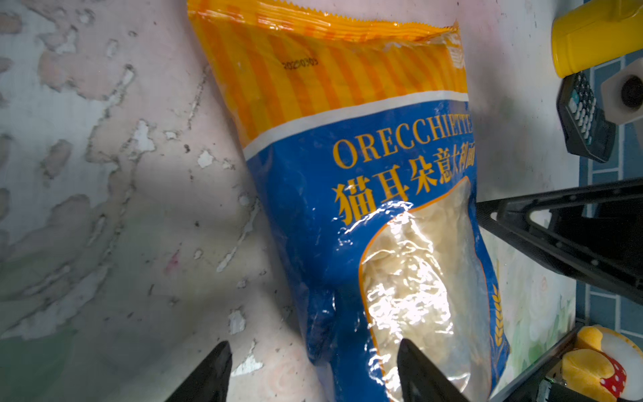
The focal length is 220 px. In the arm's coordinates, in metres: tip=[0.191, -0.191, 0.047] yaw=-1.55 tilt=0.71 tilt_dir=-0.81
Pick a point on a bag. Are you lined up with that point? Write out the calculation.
Bag: pixel (347, 99)
Where the gripper would land, going straight down: (272, 315)
Offset right in the picture ~ 0.020 m
Offset up in the picture ~ 0.102 m
Picture right, in the arm's axes = (cos(yaw), sin(yaw)) = (cos(-1.55), sin(-1.55)) = (0.021, -1.000)
Picture up, in the arm's axes = (-sin(yaw), cos(yaw)) = (1.000, 0.021)
Move = offset right * picture right + offset up * picture up = 0.020 * (0.021, -1.000) + 0.102 * (1.000, 0.021) = (0.102, -0.018) m
New position = tip + move = (0.191, -0.191) + (0.102, -0.018) = (0.293, -0.209) m
Length of the move = sqrt(0.102**2 + (-0.018)**2) = 0.104 m
Lined up (within 0.02 m)? 0.104 >= 0.02, so no
